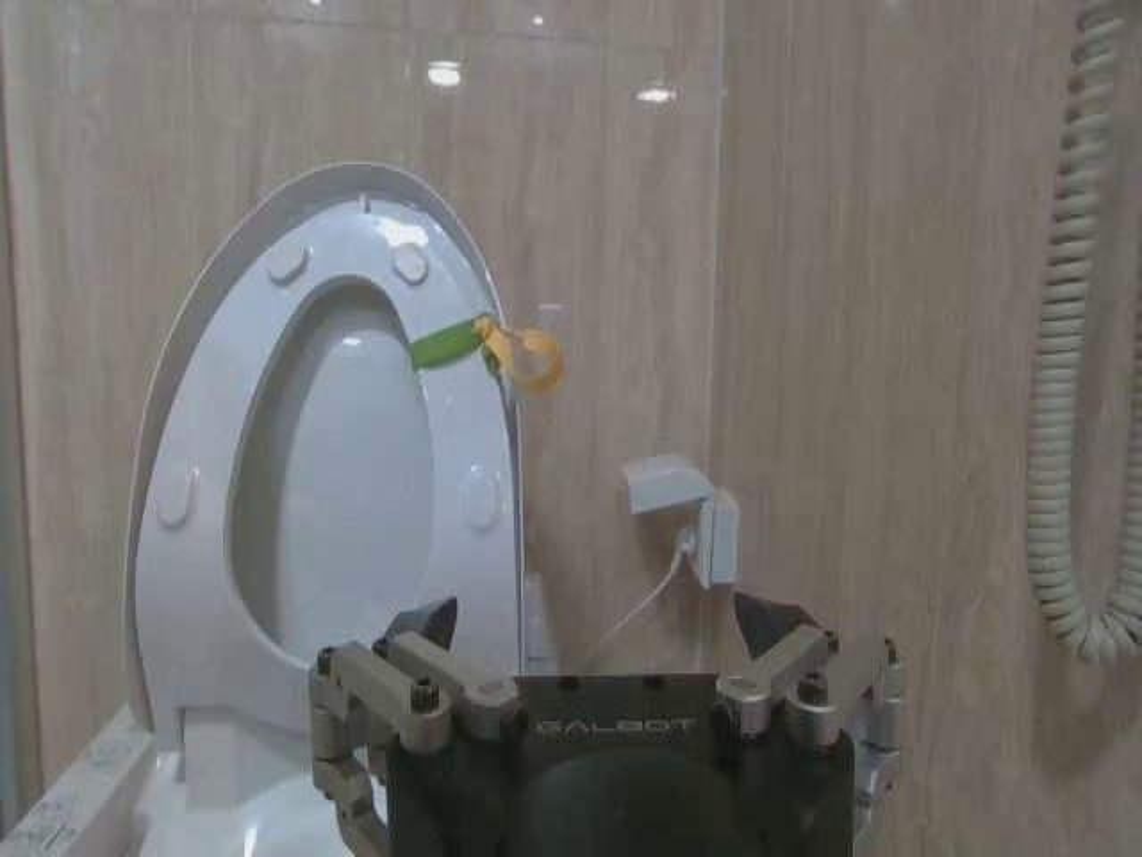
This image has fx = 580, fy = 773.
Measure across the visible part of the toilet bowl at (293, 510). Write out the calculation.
Actual span ≈ 38.1 cm
Edge pixels: (130, 513), (517, 506)
Span in pixels = √((517 - 130)² + (513 - 506)²) = 387 px
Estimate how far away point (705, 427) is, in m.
1.003
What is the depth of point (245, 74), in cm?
88.7
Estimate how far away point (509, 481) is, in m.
0.595
